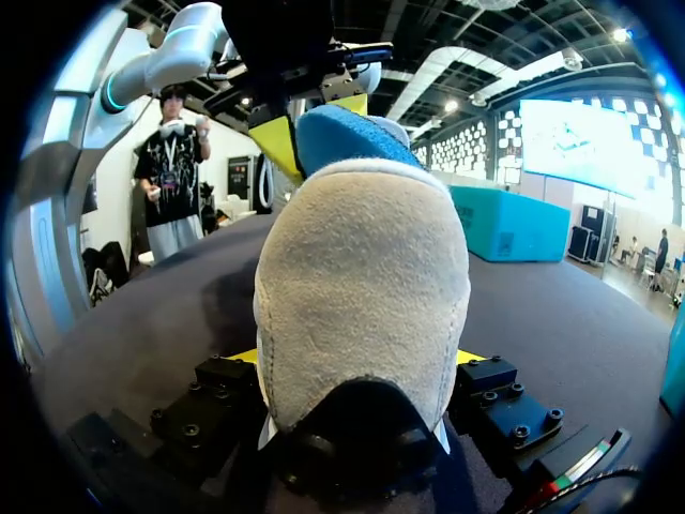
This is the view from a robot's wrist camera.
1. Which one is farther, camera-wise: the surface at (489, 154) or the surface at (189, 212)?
the surface at (489, 154)
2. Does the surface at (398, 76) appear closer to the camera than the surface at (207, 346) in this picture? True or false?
false
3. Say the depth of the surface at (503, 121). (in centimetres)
432 centimeters
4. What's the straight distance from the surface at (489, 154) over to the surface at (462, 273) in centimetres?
689 centimeters
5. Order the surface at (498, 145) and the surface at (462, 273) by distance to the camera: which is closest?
the surface at (462, 273)
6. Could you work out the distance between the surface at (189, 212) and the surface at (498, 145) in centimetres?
682 centimeters
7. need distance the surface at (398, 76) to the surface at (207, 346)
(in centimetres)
621 centimeters
